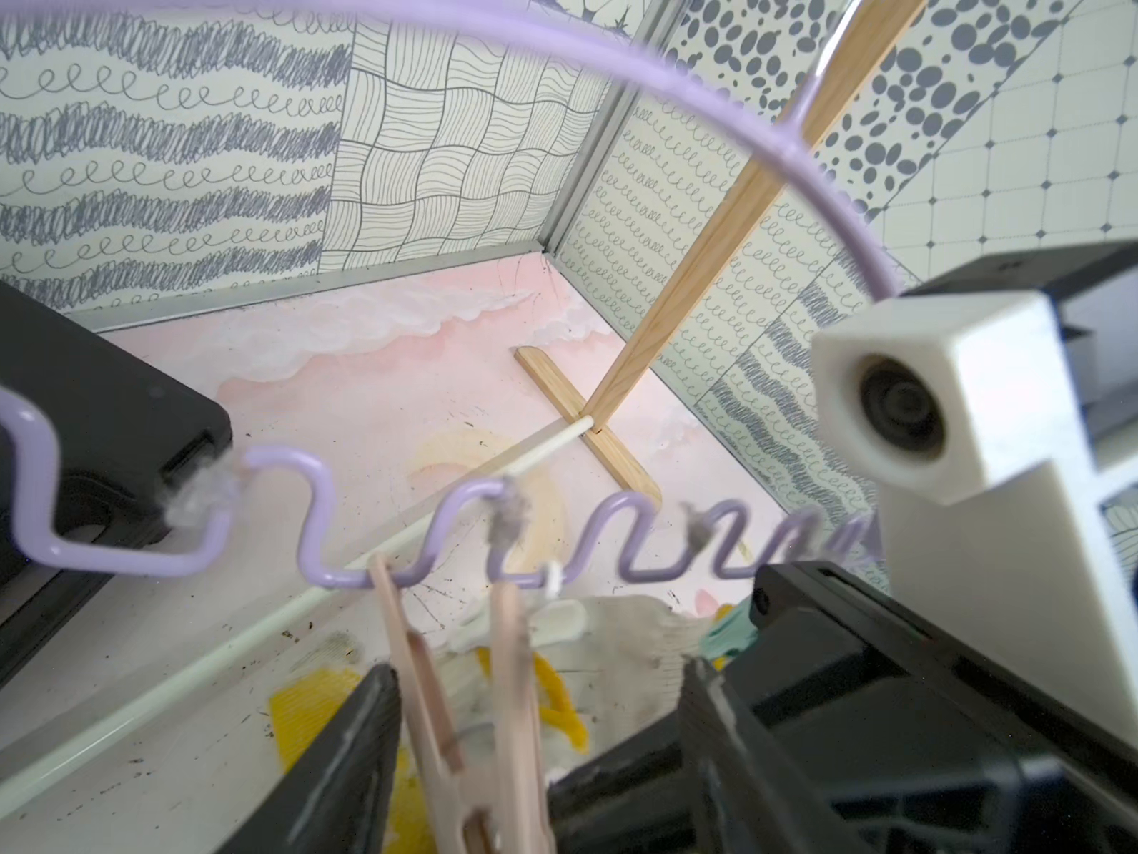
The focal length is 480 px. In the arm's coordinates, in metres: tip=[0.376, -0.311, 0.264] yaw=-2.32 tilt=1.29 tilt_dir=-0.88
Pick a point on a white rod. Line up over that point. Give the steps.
White rod: pixel (104, 733)
Spot straight below the gripper: (350, 844)
Gap right in the image ≈ -0.123 m
Gap up in the image ≈ 0.030 m
Image right, in the arm's axes = (cos(yaw), sin(yaw)) = (cos(-2.32), sin(-2.32)) = (-0.681, -0.732)
Image up, in the arm's axes = (-sin(yaw), cos(yaw)) = (0.732, -0.681)
Move = gap right × image right + gap up × image up = -0.123 × (-0.681, -0.732) + 0.030 × (0.732, -0.681) = (0.106, 0.070) m
Target = tip + move = (0.376, -0.311) + (0.106, 0.070) = (0.482, -0.241) m
Distance to move = √(0.106² + 0.070²) = 0.127 m
Lined up before the move (within 0.02 m)? 0.127 ≥ 0.02, so no
